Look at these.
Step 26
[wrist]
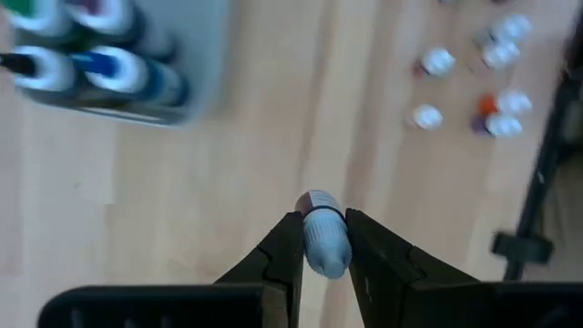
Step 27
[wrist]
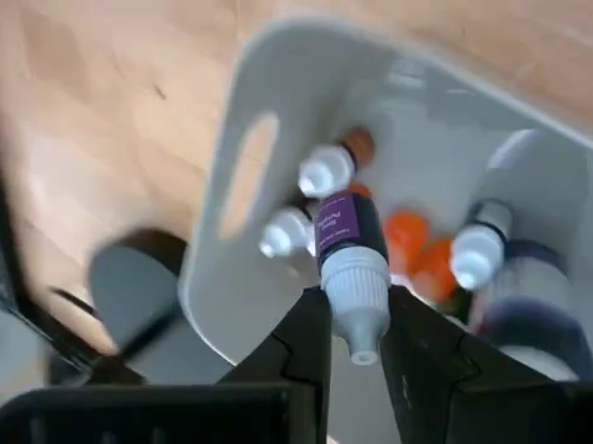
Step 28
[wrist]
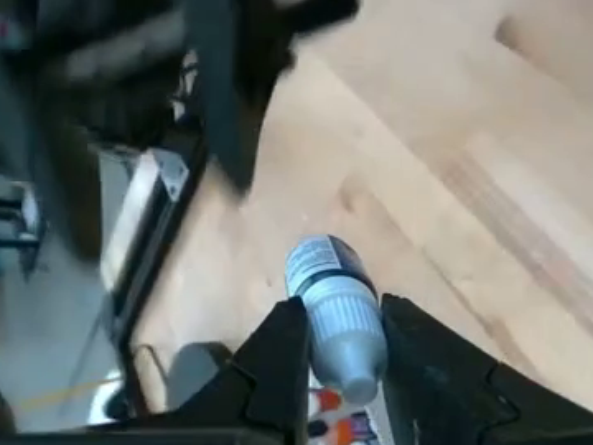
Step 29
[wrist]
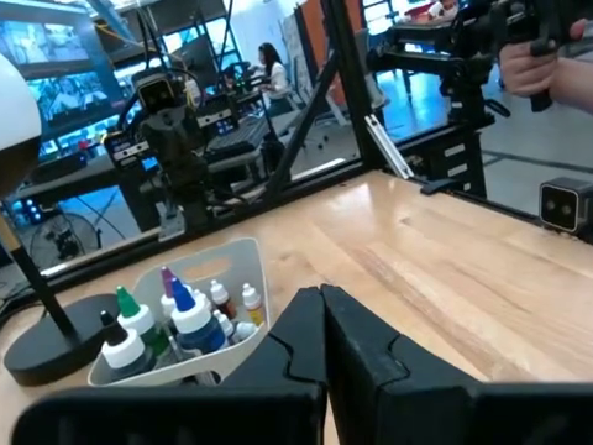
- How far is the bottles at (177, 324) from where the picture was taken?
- 30.1 centimeters
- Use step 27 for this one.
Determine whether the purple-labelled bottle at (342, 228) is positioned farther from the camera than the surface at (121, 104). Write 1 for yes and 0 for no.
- 0
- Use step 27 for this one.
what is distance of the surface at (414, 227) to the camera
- 18.0 centimeters
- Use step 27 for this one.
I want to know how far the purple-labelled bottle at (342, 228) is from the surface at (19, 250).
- 44.9 centimeters
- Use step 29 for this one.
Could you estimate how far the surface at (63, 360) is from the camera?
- 44.6 centimeters
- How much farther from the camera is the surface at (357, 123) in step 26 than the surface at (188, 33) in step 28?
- 12.8 centimeters
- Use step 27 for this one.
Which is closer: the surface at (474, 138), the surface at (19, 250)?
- The surface at (474, 138)
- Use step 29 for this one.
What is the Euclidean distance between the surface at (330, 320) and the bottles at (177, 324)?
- 24.3 centimeters
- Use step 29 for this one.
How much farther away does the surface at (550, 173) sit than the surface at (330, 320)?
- 232.6 centimeters
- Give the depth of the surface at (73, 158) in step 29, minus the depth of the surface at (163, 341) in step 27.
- 92.9 centimeters
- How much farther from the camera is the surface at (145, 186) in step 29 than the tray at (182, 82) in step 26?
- 84.6 centimeters
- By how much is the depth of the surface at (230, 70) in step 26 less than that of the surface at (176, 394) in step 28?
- 32.8 centimeters
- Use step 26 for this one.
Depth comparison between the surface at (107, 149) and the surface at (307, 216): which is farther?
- The surface at (107, 149)
